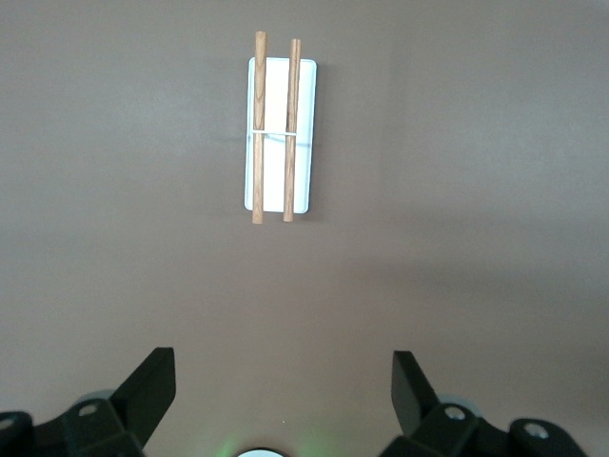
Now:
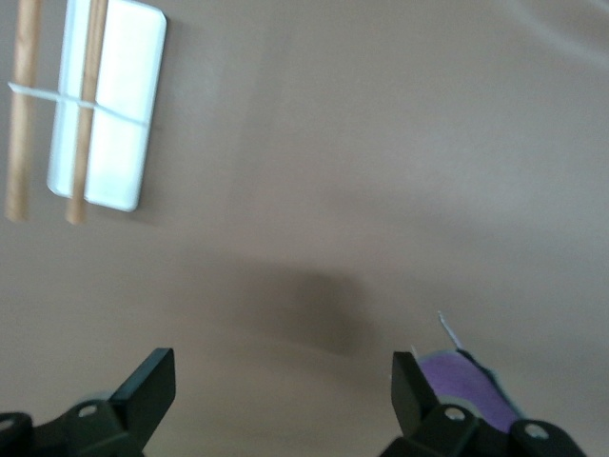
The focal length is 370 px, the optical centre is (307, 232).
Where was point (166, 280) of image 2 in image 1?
[337, 263]
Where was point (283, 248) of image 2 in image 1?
[425, 222]
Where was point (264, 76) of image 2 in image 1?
[392, 91]
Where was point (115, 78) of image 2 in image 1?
[284, 116]
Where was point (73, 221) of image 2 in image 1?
[287, 219]
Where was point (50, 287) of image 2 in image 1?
[250, 283]
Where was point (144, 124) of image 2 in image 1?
[308, 145]
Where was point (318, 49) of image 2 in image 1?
[430, 62]
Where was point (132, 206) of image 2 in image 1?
[306, 208]
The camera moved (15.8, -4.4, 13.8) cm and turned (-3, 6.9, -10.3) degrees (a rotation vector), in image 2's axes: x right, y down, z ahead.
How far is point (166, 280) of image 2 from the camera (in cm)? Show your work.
Match in image 1: (337, 263)
Lens distortion: small
With the camera's turn undone = (337, 263) rotated by (3, -6.9, 10.3) degrees = (288, 244)
Disparity in x = 288 - 166 = 122 px
Pixels from centre = 288 - 307 = -19 px
Depth = (focal length * move right - pixels from centre * move ahead) / disparity = (370 * 15.8 - (-19) * 13.8) / 122 = (5846 - (-262.2)) / 122 = 6108.2 / 122 = 50.1 cm
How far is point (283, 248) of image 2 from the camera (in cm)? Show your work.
Match in image 1: (425, 222)
Lens distortion: small
With the camera's turn undone = (425, 222) rotated by (3, -6.9, 10.3) degrees = (379, 220)
Disparity in x = 379 - 283 = 96 px
Pixels from centre = 379 - 307 = 72 px
Depth = (focal length * move right - pixels from centre * move ahead) / disparity = (370 * 15.8 - 72 * 13.8) / 96 = (5846 - 993.6) / 96 = 4852.4 / 96 = 50.5 cm
